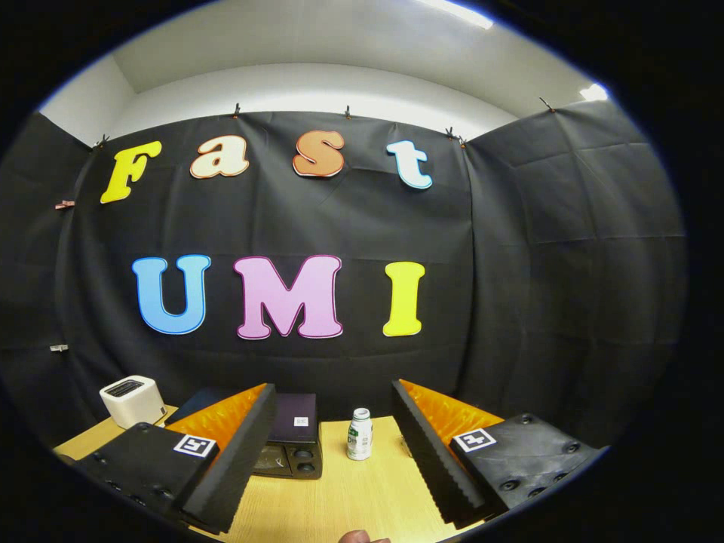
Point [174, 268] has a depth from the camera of 66.3 cm.
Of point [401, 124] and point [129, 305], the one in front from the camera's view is point [129, 305].
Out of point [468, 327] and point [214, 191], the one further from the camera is point [468, 327].
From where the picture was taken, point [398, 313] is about 84.6 cm away.
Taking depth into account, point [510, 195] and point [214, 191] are 113.3 cm apart.
